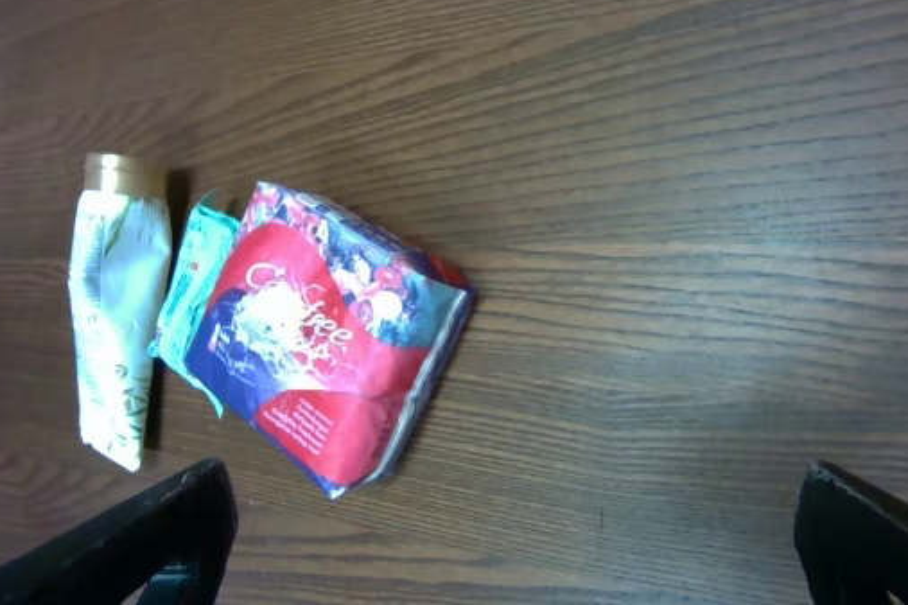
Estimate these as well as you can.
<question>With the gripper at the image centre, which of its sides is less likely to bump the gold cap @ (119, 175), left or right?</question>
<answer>Right</answer>
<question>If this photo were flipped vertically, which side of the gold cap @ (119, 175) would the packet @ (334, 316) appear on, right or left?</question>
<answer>Right</answer>
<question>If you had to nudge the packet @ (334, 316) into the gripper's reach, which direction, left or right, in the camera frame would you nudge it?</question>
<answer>Right</answer>
